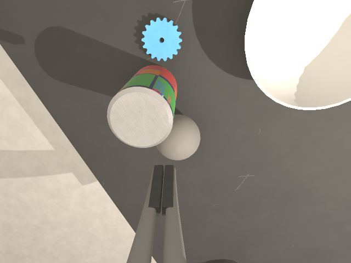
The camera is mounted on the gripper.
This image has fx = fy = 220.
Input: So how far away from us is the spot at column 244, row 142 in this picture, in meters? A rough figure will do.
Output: ~0.36 m.
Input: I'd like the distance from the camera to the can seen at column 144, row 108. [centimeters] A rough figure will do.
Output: ~21 cm.
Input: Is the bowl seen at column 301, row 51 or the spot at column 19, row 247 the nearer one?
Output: The bowl seen at column 301, row 51.
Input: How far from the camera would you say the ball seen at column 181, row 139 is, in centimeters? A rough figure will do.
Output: ~29 cm.
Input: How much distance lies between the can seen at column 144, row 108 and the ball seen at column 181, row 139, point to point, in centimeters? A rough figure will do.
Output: ~9 cm.
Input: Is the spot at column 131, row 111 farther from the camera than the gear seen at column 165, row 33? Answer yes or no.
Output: No.
